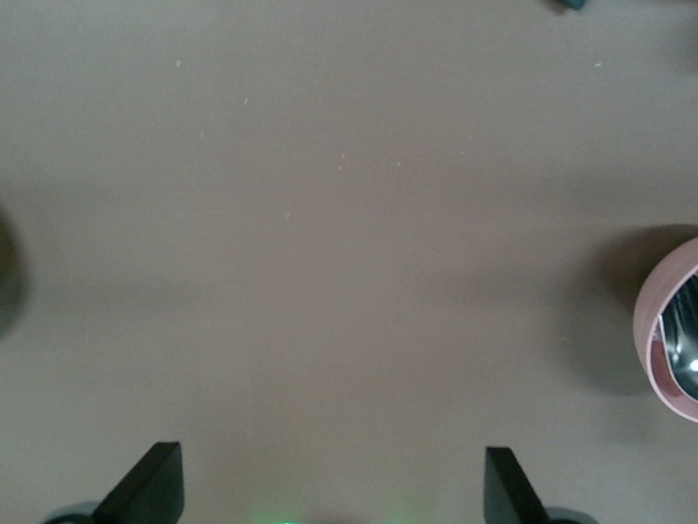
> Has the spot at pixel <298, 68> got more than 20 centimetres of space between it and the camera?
yes
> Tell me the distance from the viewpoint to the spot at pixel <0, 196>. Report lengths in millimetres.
513 millimetres.
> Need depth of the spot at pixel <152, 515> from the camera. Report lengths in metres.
The depth is 0.130 metres.
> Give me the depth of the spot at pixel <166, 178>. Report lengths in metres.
Around 0.502 metres.
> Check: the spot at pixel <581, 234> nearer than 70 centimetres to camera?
yes
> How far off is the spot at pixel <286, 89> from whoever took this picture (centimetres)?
The spot at pixel <286, 89> sits about 46.9 centimetres away.
